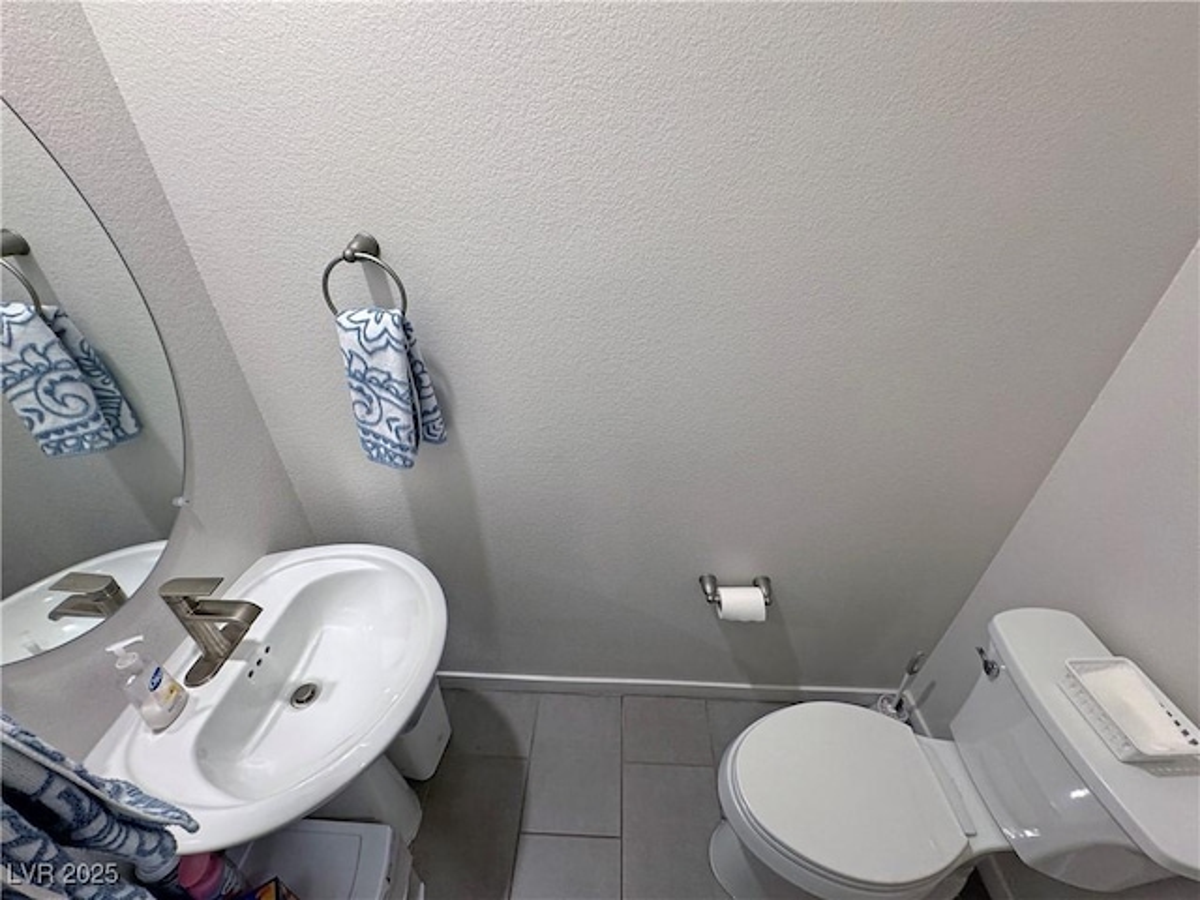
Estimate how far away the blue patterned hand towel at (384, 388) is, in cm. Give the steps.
Edges: (372, 307), (411, 468)
Actual size ≈ 28.9 cm
Apparent size = √((411 - 372)² + (468 - 307)²) = 166 px
Focal length ≈ 510 px
Depth = focal length · actual size / apparent size = 510 · 28.9 / 166 = 88.8 cm
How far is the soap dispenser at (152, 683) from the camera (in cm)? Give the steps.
Edges: (119, 641), (174, 722)
Actual size ≈ 15.1 cm
Apparent size = √((174 - 119)² + (722 - 641)²) = 98 px
Depth = focal length · actual size / apparent size = 510 · 15.1 / 98 = 78.6 cm
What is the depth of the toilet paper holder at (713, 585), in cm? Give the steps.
Edges: (700, 588), (772, 591)
Actual size ≈ 17.9 cm
Apparent size = √((772 - 700)² + (591 - 588)²) = 72 px
Depth = focal length · actual size / apparent size = 510 · 17.9 / 72 = 126.8 cm
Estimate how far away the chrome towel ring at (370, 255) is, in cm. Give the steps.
Edges: (320, 288), (405, 288)
Actual size ≈ 13.6 cm
Apparent size = 405 - 320 = 85 px
Depth = focal length · actual size / apparent size = 510 · 13.6 / 85 = 81.6 cm
